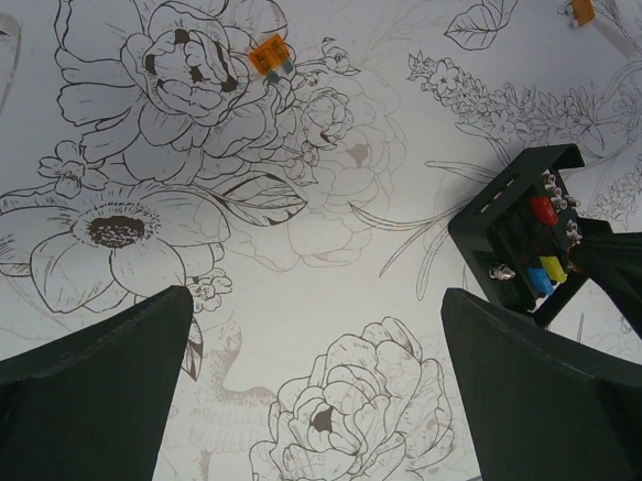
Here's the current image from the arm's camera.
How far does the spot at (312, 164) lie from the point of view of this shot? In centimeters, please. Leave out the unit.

22.9

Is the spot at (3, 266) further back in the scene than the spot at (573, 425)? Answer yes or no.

Yes

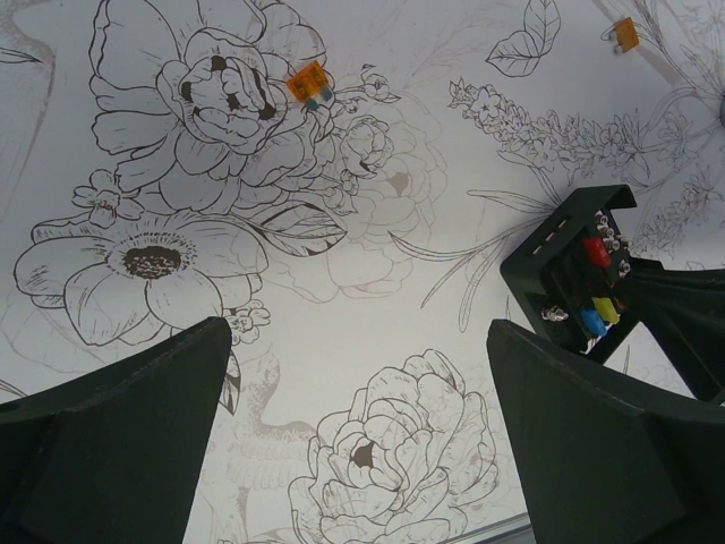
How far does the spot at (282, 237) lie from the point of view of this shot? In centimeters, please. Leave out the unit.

21.9

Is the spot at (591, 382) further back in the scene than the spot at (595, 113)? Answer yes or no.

No

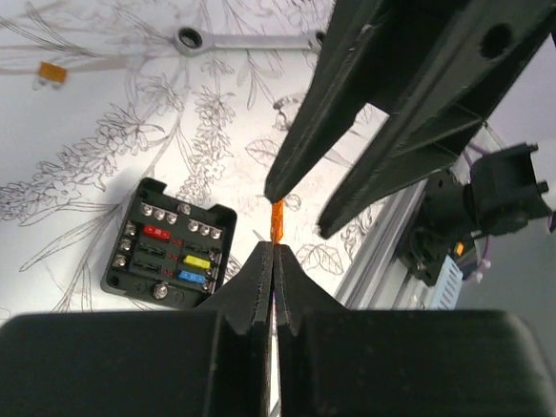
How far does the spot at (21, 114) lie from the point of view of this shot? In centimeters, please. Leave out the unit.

28.8

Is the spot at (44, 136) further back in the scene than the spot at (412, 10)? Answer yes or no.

Yes

